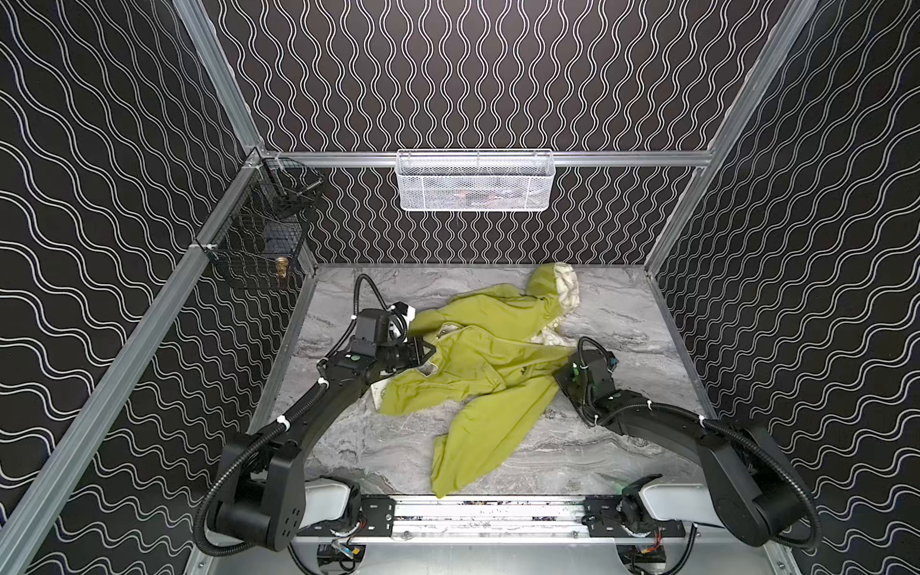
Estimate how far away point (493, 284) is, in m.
1.154
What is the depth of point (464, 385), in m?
0.918
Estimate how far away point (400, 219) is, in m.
1.133
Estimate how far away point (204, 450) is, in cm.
76.1
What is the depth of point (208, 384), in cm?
76.7
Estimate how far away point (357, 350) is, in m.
0.673
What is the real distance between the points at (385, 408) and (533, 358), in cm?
40.7
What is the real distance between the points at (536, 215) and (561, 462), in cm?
70.4
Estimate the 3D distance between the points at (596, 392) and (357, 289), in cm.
51.2
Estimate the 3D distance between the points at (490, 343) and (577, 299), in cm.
31.3
